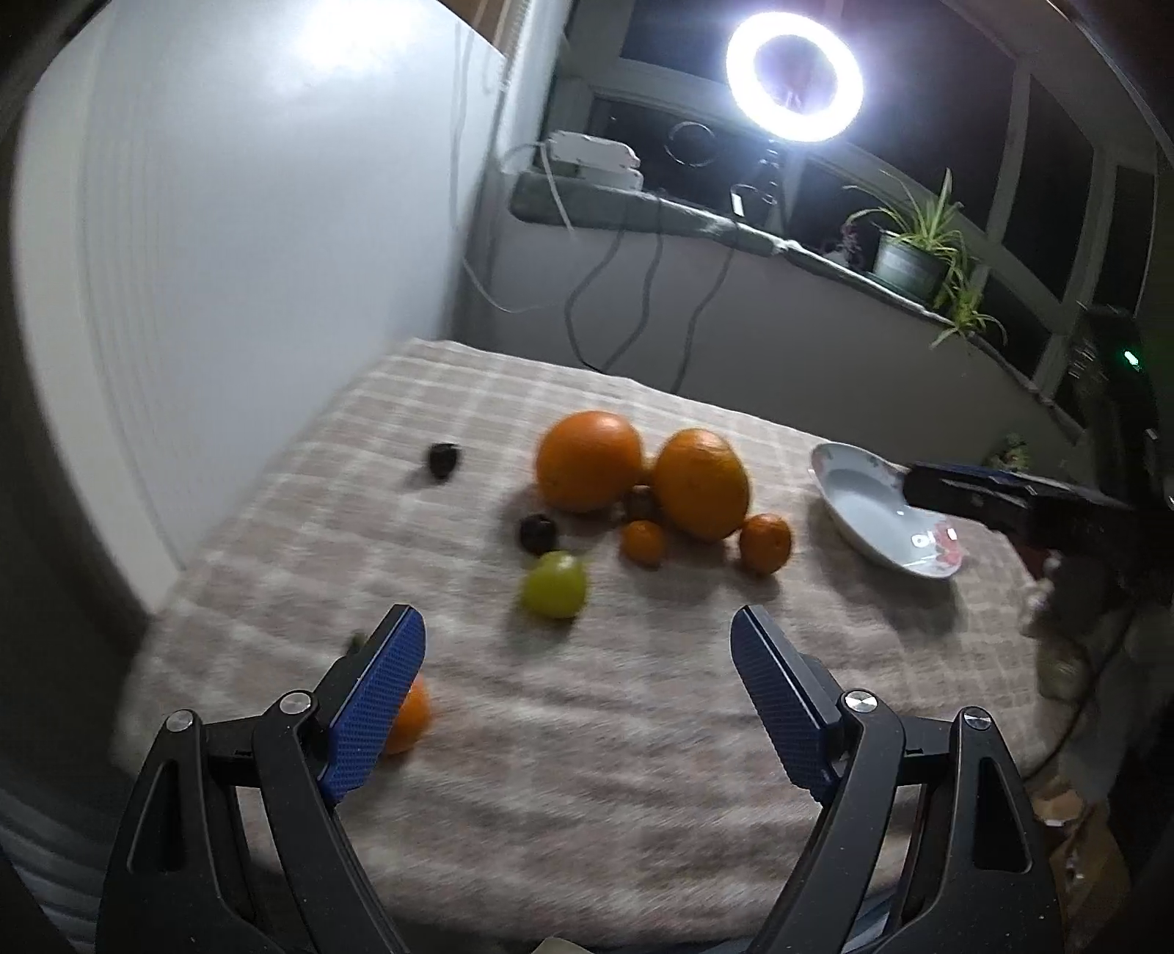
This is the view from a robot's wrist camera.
> Relative to the flowered white plate at pixel (907, 538), where is the potted plant at pixel (923, 249) along the camera's left/right, up/down and forward/back axes?
325 mm right, then 487 mm up, then 219 mm forward.
> The potted plant doesn't move. Which direction in the frame, up or down, does the green grape have to travel to reach it?
Up.
> The green grape is the destination. Which way should the potted plant be pushed: left or right?
Left.
> When the green grape is the comparison point, does the flowered white plate at pixel (907, 538) sit closer to the camera or farther from it?
Farther.
